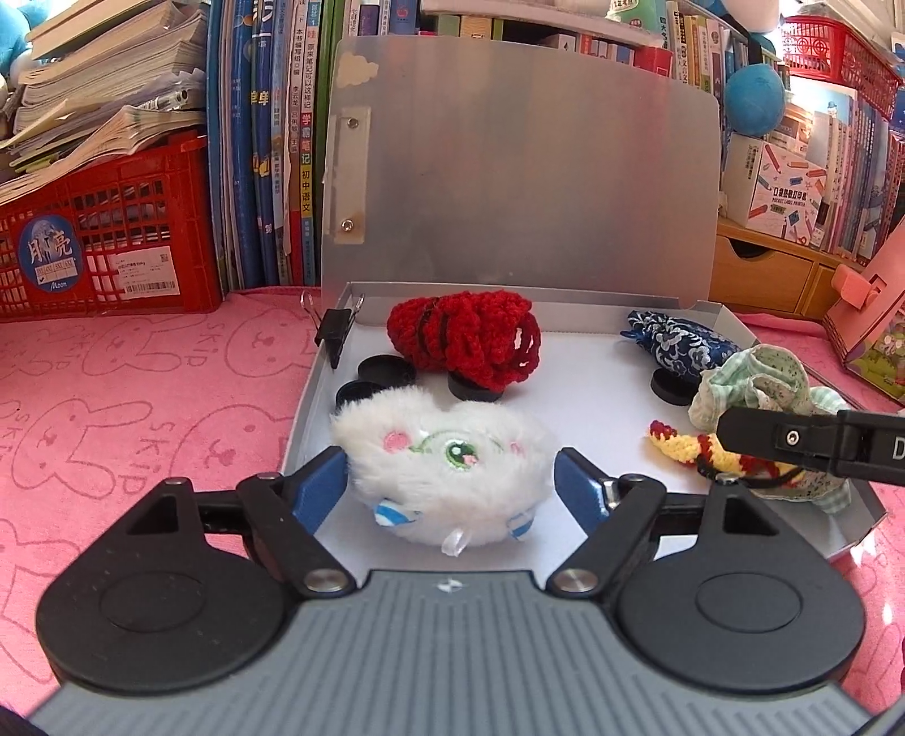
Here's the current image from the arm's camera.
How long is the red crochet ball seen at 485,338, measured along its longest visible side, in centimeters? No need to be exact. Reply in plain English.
The longest side of the red crochet ball seen at 485,338 is approximately 8 centimeters.
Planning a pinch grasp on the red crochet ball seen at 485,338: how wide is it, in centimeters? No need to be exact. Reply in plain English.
The real width of the red crochet ball seen at 485,338 is roughly 4 centimeters.
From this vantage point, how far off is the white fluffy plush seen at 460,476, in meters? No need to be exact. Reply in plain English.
From the viewpoint of this photo, the white fluffy plush seen at 460,476 is 0.14 meters away.
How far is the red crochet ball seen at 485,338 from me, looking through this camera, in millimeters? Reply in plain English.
Seen from the camera, the red crochet ball seen at 485,338 lies at a depth of 210 millimeters.
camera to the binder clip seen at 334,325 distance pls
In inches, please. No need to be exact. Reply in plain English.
From the viewpoint of this photo, the binder clip seen at 334,325 is 9 inches away.
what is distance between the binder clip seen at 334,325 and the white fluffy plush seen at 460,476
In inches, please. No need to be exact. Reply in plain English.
The distance separating the binder clip seen at 334,325 and the white fluffy plush seen at 460,476 is roughly 5 inches.
